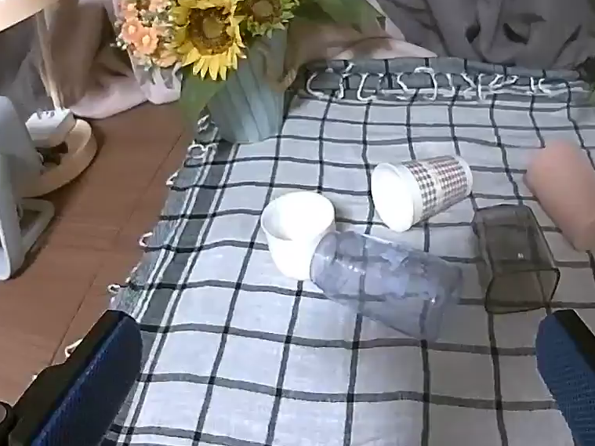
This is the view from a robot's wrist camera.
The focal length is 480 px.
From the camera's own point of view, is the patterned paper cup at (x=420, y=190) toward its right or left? Right
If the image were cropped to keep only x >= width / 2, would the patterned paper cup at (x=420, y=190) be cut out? No
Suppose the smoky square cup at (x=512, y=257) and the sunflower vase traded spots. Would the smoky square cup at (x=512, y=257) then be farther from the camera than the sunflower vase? Yes
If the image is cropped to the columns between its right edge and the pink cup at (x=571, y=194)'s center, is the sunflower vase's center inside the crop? No
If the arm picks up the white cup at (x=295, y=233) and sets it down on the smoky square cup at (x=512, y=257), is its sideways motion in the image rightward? Yes
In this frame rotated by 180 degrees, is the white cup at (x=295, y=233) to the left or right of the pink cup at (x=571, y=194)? Right
